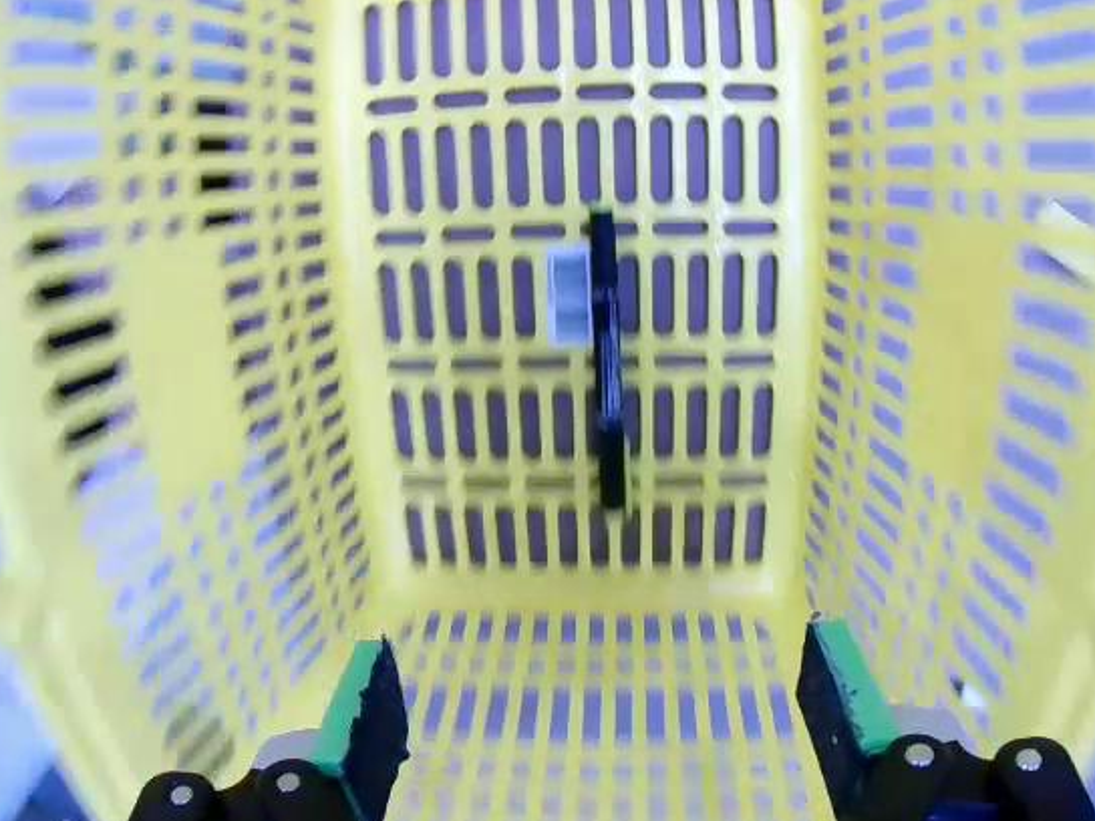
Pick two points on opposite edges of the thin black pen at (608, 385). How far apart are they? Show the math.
Physical span: about 12.2 cm
Opposite edges: (601, 209), (614, 509)
Span in the image = sqrt((614 - 601)^2 + (509 - 209)^2) = 300 px
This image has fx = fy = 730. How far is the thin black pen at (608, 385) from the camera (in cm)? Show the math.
Depth = focal length * physical span / span in the image = 730 * 12.2 / 300 = 29.7 cm
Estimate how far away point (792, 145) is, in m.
0.260
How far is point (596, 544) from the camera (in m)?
0.319
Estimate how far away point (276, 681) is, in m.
0.236
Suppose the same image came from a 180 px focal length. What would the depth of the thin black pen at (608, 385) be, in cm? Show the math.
Depth = focal length * physical span / span in the image = 180 * 12.2 / 300 = 7.3 cm
